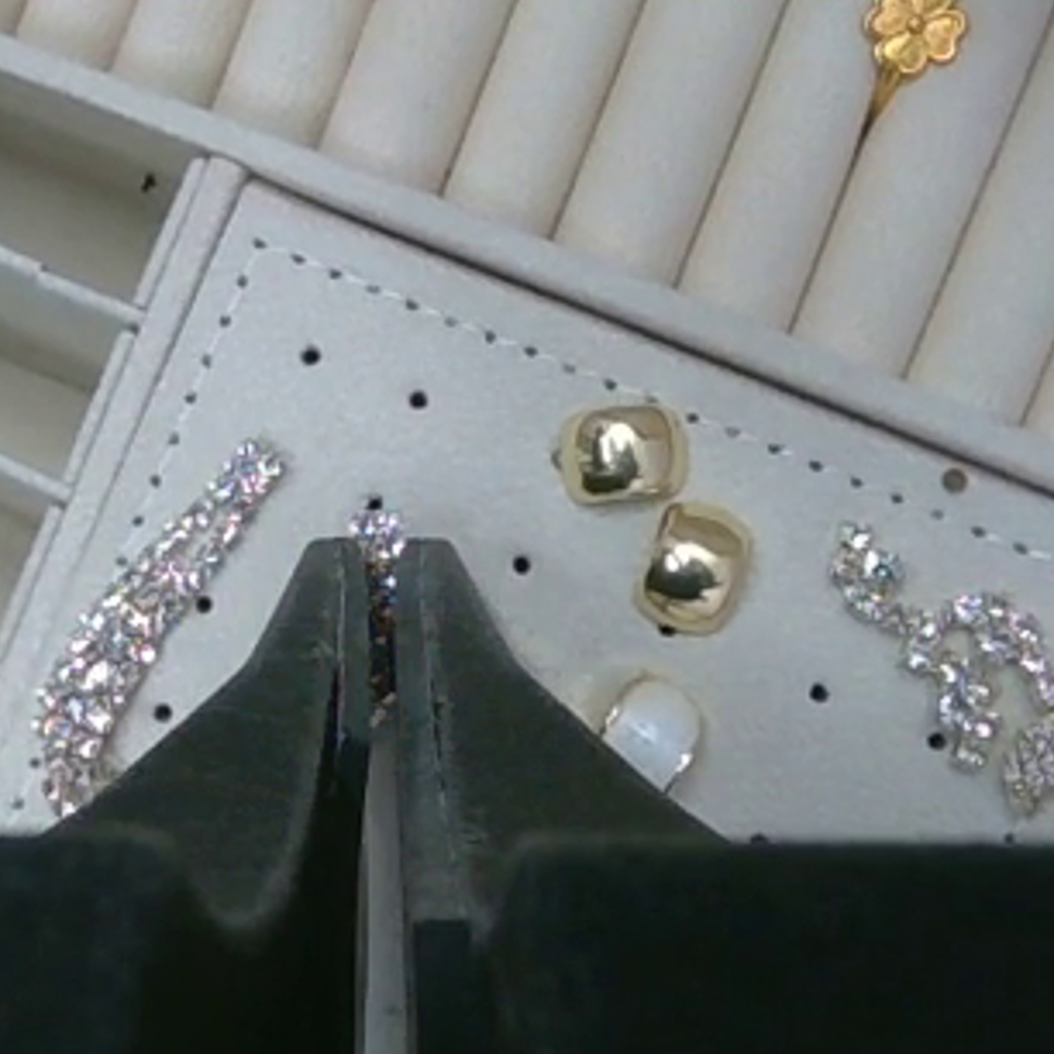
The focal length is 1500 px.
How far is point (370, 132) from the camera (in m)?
0.16
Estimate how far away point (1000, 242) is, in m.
0.16
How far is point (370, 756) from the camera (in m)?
0.09
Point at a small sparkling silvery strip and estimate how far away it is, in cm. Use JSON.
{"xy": [142, 604], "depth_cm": 15.5}
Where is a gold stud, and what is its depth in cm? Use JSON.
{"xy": [690, 580], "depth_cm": 15.1}
